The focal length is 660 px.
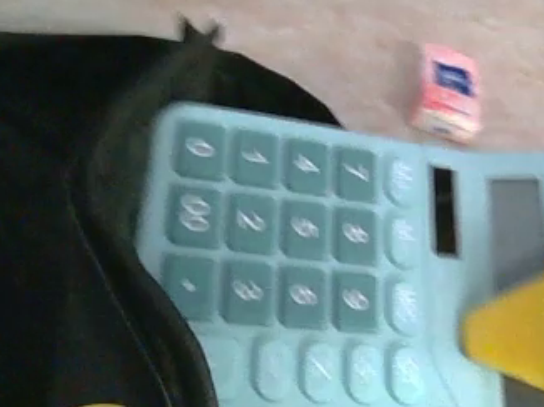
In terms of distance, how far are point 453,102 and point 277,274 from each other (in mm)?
343

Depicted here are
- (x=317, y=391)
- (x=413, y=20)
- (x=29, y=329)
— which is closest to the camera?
(x=317, y=391)

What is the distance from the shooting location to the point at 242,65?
0.354m

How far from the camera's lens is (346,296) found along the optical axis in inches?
7.91

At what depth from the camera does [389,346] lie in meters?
0.200

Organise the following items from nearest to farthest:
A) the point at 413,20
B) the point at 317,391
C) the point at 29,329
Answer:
the point at 317,391, the point at 29,329, the point at 413,20

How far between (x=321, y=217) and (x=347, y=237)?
0.011 metres

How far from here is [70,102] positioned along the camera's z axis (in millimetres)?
346

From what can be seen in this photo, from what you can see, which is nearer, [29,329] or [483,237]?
[483,237]

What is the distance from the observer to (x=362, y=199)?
0.704 ft

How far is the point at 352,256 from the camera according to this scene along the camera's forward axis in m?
0.206

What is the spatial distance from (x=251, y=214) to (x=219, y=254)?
0.016 meters

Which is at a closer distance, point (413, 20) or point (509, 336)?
point (509, 336)

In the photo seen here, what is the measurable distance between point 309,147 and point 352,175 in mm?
17

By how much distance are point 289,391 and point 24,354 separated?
0.142 meters

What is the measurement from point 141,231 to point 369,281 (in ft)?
0.231

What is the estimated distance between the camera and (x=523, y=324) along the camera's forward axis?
19.2 centimetres

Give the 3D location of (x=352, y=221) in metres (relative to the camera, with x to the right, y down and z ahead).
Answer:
(0.026, 0.006, 0.211)

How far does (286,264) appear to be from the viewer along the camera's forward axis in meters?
0.202

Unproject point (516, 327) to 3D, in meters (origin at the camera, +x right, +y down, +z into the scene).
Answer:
(0.075, 0.038, 0.193)

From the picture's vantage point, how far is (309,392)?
0.188 metres

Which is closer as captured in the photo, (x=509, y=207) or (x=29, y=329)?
(x=509, y=207)

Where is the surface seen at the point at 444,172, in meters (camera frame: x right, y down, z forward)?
(0.061, -0.011, 0.226)
